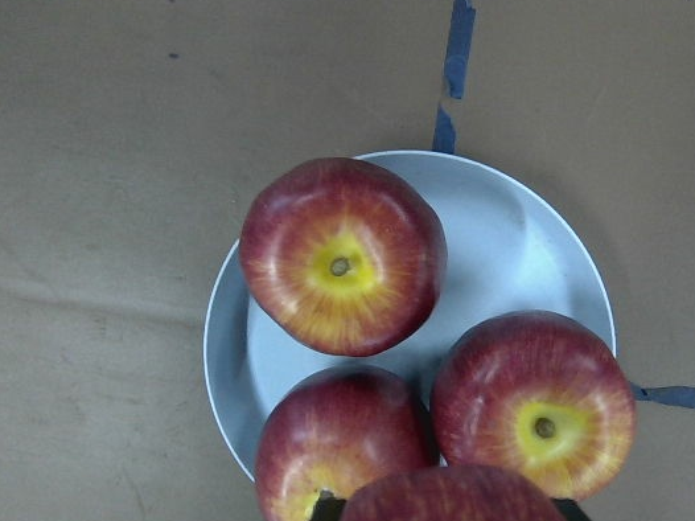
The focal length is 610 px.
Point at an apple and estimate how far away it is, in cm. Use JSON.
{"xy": [342, 249], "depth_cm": 21.7}
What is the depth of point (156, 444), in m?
0.31
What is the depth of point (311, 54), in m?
0.28
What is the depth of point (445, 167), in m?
0.26
